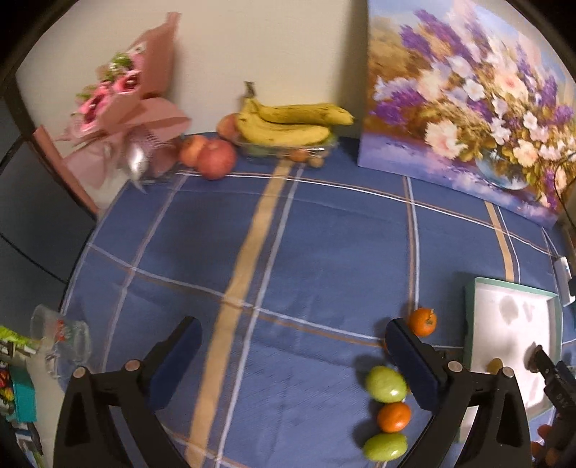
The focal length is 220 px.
In this image, the depth of the surface at (x=121, y=136) is roughly 21.5 cm.
From the camera, the surface at (x=383, y=358) is more distant than the surface at (x=414, y=341) by 14.4 cm.
The camera is separated from the surface at (x=287, y=309) by 26.1 cm.
From the viewpoint of this photo, the surface at (x=408, y=298) is 25.3 cm away.
The estimated depth of the surface at (x=167, y=322) from the camera is 26.0 cm.
The distance separating the surface at (x=121, y=136) and the surface at (x=306, y=301) is roughly 35.3 cm.
Measured in 3D, the distance from the surface at (x=414, y=341) to the surface at (x=408, y=298) is 20.0 cm.
